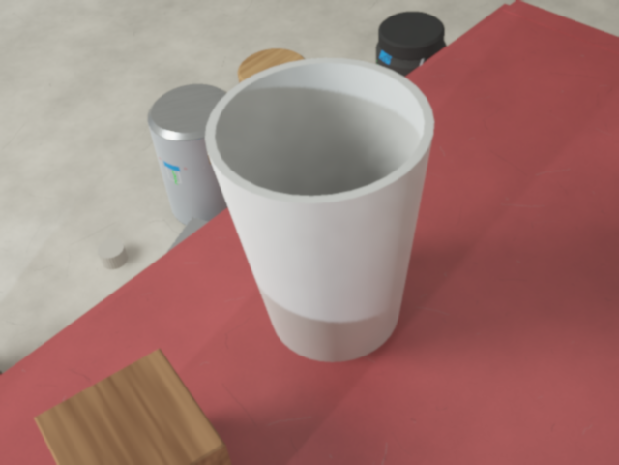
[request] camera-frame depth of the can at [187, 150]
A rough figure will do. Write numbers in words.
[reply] Twenty-six inches
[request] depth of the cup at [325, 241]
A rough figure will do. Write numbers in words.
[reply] Ten inches
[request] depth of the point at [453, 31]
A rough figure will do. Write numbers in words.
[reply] Thirty-seven inches
